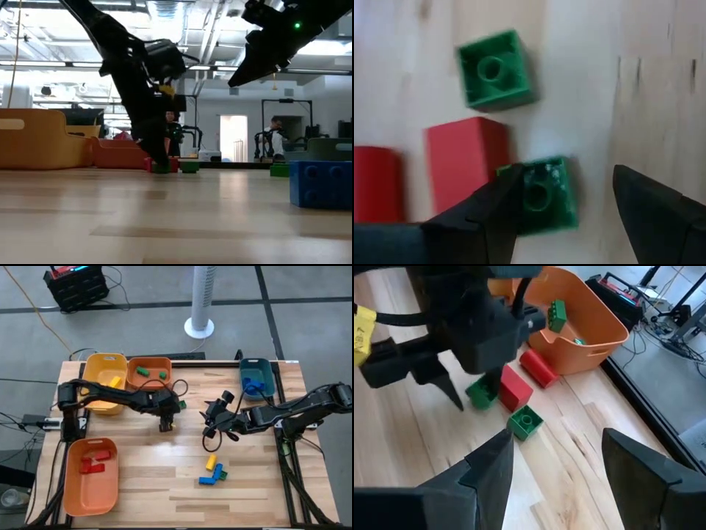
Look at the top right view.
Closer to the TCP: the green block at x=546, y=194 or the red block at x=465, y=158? the green block
